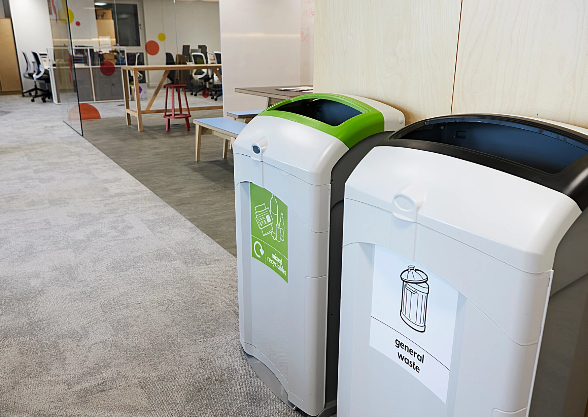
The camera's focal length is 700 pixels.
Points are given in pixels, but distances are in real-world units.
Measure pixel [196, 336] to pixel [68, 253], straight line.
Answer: 0.9 metres
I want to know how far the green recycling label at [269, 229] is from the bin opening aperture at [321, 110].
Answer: 0.4 metres
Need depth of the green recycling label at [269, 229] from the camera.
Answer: 2.2 metres
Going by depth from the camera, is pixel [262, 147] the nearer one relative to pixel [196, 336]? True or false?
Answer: true
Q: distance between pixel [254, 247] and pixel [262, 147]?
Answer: 0.3 metres
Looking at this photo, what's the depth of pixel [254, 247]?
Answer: 2.2 metres
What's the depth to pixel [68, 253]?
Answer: 3.0 metres
